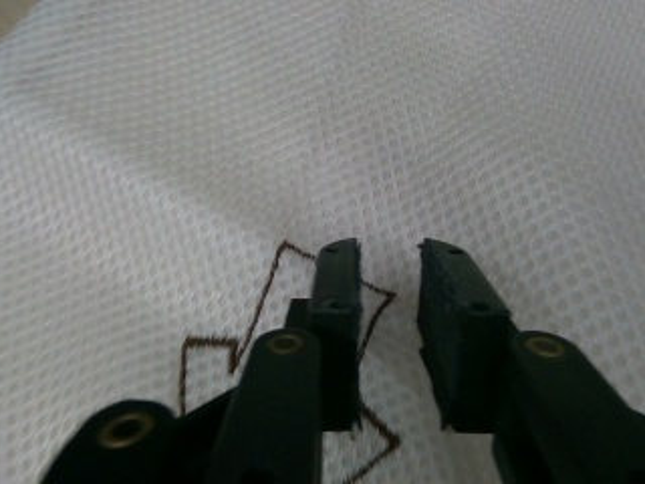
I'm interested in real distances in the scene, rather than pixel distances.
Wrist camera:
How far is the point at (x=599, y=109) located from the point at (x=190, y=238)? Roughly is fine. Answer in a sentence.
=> The segment joining the point at (x=599, y=109) and the point at (x=190, y=238) has a length of 5in.
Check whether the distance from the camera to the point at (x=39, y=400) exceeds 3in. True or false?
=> true
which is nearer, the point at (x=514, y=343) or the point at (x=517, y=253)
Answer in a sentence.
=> Checking the point at (x=514, y=343) against the point at (x=517, y=253), the one with less depth is the point at (x=514, y=343).
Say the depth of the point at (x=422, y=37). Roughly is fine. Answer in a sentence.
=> The point at (x=422, y=37) has a depth from the camera of 6in.
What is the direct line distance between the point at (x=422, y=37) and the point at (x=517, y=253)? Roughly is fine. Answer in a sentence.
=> The distance of the point at (x=422, y=37) from the point at (x=517, y=253) is about 3in.
